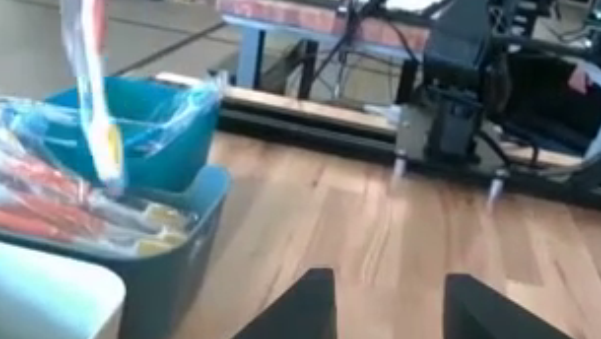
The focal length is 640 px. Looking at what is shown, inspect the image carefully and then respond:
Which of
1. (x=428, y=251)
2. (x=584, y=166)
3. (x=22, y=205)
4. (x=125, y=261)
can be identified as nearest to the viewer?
(x=125, y=261)

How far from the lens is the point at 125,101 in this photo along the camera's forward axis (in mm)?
630

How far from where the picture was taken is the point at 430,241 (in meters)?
0.561

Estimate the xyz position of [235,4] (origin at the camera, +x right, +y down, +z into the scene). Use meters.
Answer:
(-0.171, -0.436, 1.735)

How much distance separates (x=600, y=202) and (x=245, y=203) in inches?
15.42

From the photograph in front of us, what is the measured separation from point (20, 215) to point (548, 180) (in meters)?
0.535

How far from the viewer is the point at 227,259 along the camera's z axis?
0.486 metres

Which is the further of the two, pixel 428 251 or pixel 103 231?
pixel 428 251

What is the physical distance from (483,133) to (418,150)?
0.242 feet

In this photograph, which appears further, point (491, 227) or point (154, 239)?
point (491, 227)

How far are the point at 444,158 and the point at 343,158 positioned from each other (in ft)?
0.366

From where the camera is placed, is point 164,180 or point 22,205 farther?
point 164,180

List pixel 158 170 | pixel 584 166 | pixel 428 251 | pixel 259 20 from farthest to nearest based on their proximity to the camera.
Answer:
pixel 259 20 → pixel 584 166 → pixel 428 251 → pixel 158 170

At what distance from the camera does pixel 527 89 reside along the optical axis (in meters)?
1.917

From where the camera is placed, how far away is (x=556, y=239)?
60.3 cm

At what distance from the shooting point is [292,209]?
58.2cm

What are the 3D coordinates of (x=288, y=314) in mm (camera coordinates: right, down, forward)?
(-2, 20, 87)

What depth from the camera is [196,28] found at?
4884mm

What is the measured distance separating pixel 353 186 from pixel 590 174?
0.262 meters

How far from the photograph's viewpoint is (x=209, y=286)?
0.449 meters

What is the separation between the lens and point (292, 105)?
2.802 ft

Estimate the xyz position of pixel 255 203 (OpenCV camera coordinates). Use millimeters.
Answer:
(-40, 32, 580)

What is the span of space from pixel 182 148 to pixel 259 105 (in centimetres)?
25.3
